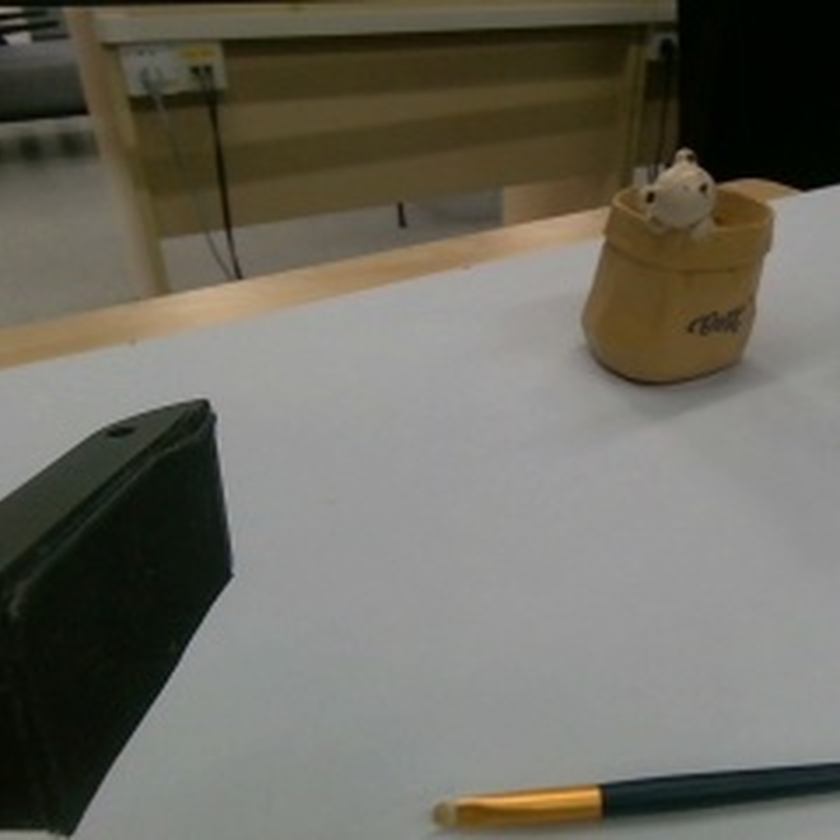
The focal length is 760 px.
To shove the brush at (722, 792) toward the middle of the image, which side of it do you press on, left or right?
right

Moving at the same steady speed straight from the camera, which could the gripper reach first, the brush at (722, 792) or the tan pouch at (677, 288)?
the brush

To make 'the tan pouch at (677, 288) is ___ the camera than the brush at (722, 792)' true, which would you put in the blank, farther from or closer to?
farther from

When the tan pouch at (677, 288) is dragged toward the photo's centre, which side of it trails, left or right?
right

